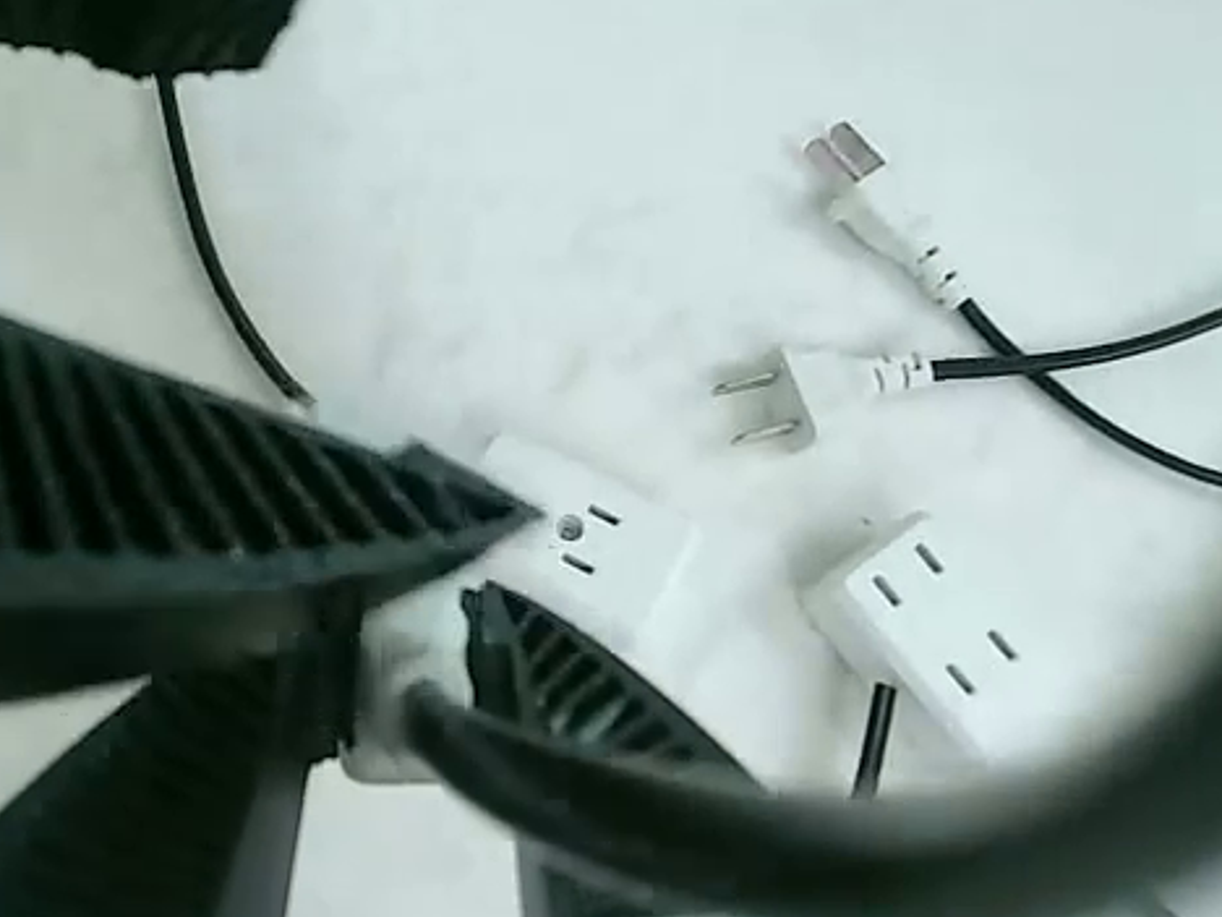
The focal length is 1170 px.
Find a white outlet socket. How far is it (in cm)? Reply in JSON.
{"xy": [604, 555], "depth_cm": 25.9}
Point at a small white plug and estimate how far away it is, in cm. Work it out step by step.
Location: (865, 202)
Edges: (820, 137), (942, 307)
Span in the image = sqrt((942 - 820)^2 + (307 - 137)^2) = 209 px
Actual span: about 5.2 cm
Depth = focal length * actual span / span in the image = 1170 * 5.2 / 209 = 29.1 cm
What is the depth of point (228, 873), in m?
0.09
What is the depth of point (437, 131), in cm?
29.4
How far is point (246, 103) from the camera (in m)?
0.29
